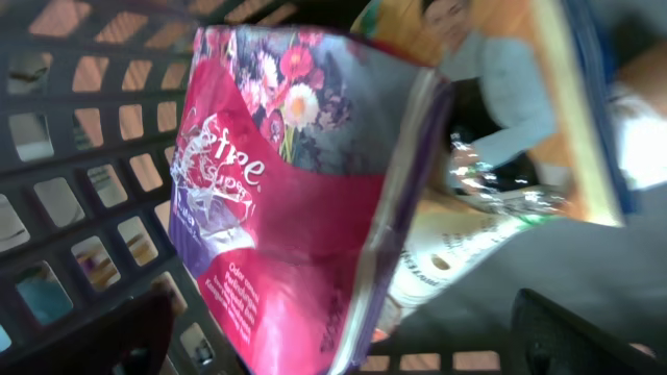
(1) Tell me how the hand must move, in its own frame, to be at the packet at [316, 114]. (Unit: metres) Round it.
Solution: left: 0.00 m / up: 0.05 m / forward: 0.02 m
